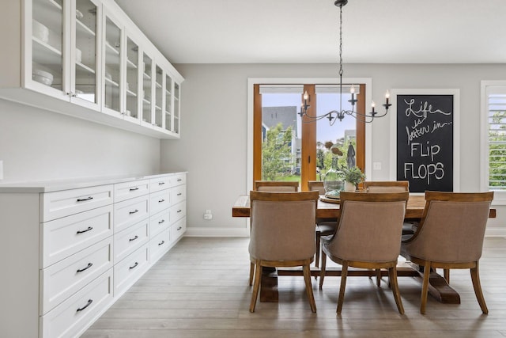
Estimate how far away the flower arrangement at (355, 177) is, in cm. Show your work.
Endpoints: (342, 176), (365, 176)
True span ~ 20.8 cm
Span in pixels = 365 - 342 = 23 px
Focal length ~ 290 px
Distance = focal length * true span / span in pixels = 290 * 20.8 / 23 = 262.3 cm
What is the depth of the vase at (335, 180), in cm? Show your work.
Endpoints: (333, 156), (333, 198)
True span ~ 41.9 cm
Span in pixels = 198 - 156 = 42 px
Distance = focal length * true span / span in pixels = 290 * 41.9 / 42 = 289.3 cm
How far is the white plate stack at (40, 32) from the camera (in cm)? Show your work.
Endpoints: (33, 19), (46, 42)
True span ~ 15.1 cm
Span in pixels = sqrt((46 - 33)**2 + (42 - 19)**2) = 26 px
Distance = focal length * true span / span in pixels = 290 * 15.1 / 26 = 168.4 cm
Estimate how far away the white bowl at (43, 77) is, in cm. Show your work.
Endpoints: (32, 73), (53, 80)
True span ~ 12.6 cm
Span in pixels = sqrt((53 - 32)**2 + (80 - 73)**2) = 22 px
Distance = focal length * true span / span in pixels = 290 * 12.6 / 22 = 166.1 cm
